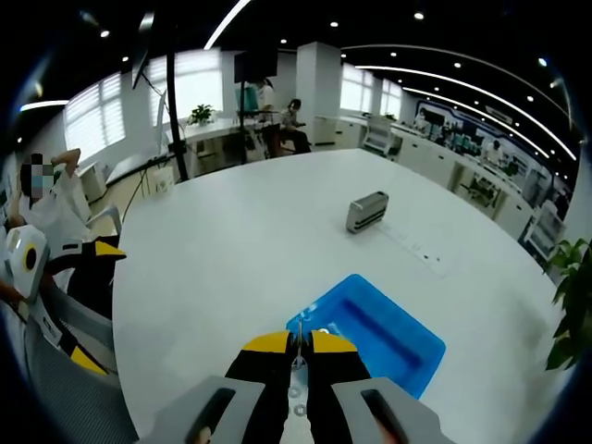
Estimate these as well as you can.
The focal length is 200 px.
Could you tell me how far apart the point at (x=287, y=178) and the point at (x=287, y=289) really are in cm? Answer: 41.6
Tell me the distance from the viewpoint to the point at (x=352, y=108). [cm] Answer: 473.2
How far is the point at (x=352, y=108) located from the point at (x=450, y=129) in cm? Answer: 289.9
